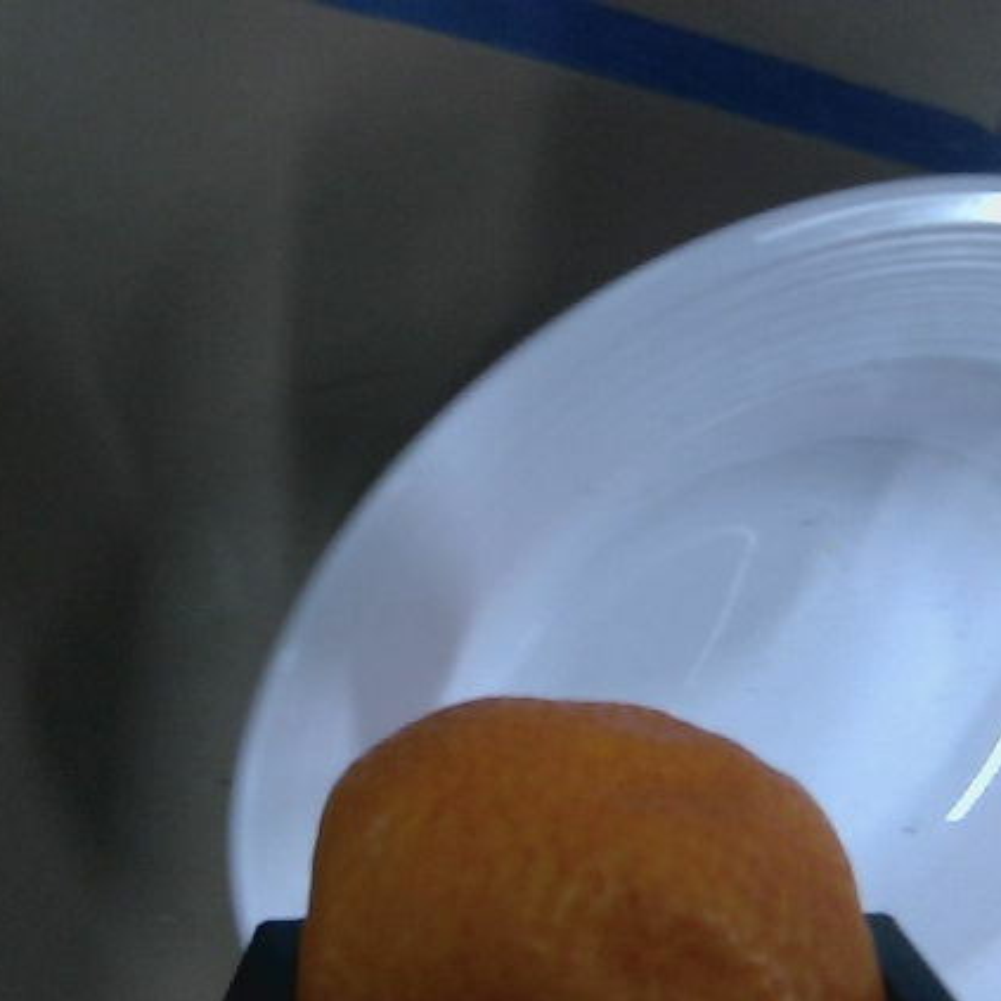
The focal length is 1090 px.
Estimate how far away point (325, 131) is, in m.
0.172
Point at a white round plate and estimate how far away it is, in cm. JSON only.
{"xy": [857, 491], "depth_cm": 21.3}
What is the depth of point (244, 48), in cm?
16.5
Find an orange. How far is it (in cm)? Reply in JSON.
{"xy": [588, 921], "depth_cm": 11.2}
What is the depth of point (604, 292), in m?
0.164
